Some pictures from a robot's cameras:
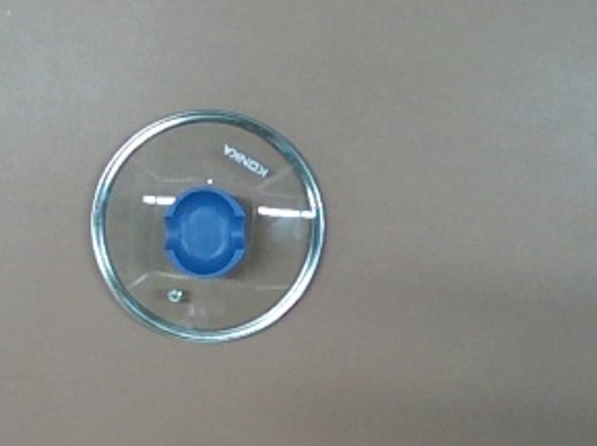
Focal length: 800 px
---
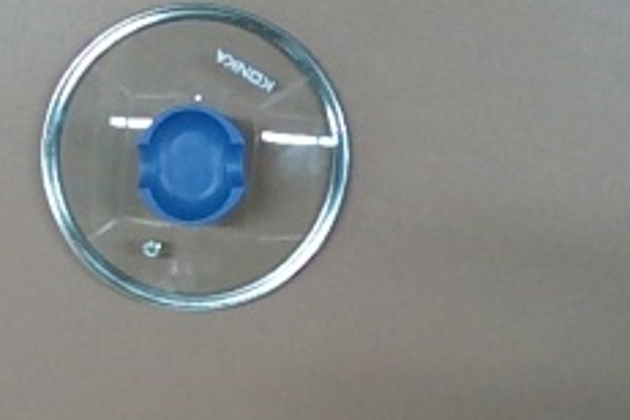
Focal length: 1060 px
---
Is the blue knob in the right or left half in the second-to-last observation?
Left.

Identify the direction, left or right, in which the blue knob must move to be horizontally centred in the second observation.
Right.

